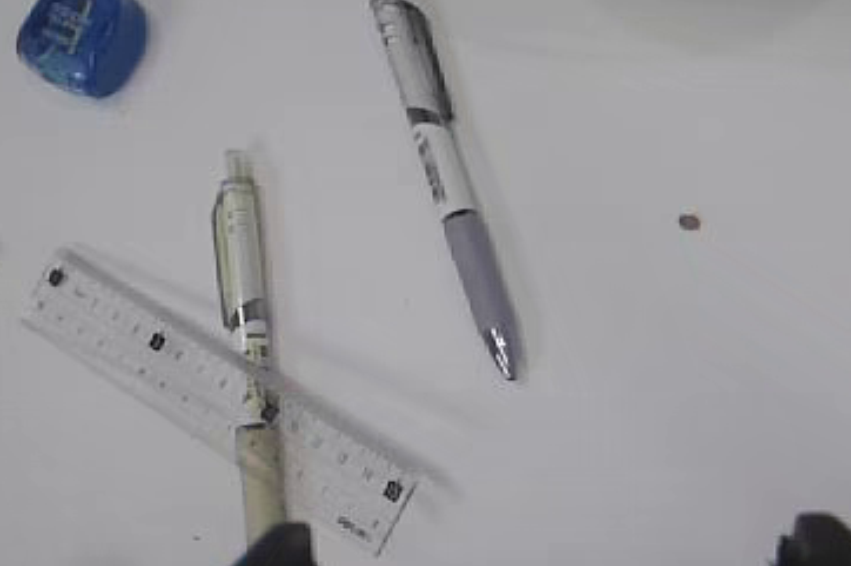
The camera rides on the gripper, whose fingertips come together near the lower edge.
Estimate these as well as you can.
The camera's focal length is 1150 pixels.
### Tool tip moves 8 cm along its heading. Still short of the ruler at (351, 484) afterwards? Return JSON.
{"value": true}

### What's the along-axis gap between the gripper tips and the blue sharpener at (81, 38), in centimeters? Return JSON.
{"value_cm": 30.3}

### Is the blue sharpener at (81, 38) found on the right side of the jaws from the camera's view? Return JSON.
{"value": false}

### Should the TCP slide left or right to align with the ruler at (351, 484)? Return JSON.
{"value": "left"}

